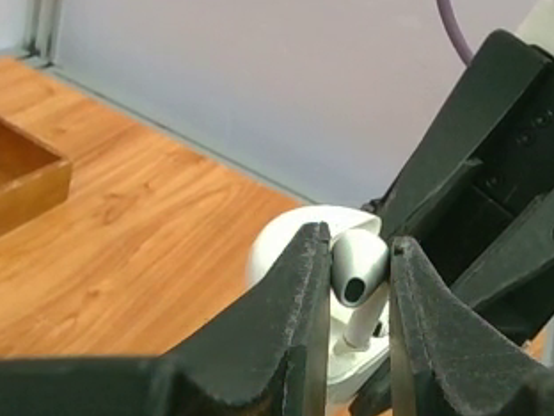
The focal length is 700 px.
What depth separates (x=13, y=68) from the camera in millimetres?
858

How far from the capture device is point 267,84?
849 millimetres

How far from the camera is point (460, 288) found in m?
0.190

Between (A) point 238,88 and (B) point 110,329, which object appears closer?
(B) point 110,329

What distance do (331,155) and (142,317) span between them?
35.6cm

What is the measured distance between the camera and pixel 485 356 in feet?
0.264

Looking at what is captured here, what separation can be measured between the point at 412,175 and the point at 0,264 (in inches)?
18.22

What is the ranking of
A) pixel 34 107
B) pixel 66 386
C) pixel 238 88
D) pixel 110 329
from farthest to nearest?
pixel 238 88 > pixel 34 107 > pixel 110 329 > pixel 66 386

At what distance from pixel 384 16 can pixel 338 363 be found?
648 millimetres

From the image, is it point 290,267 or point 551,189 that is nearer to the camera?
point 290,267

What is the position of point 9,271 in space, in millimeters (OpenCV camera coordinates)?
(-211, 49, 585)

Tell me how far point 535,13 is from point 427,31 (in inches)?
20.87

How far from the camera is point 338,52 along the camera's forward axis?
792 mm

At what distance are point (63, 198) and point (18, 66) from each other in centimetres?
27.9

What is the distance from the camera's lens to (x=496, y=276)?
19.2cm

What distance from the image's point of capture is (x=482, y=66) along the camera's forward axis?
215 millimetres

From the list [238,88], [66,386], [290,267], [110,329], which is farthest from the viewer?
[238,88]

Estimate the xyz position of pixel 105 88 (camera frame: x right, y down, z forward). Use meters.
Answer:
(-0.228, -0.163, 0.959)

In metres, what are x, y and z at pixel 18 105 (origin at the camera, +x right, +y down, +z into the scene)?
(-0.281, -0.113, 0.791)

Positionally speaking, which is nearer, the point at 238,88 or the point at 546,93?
the point at 546,93

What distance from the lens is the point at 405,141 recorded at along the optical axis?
80.2cm

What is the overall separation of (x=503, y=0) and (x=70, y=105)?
498 millimetres

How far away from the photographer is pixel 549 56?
0.713 feet
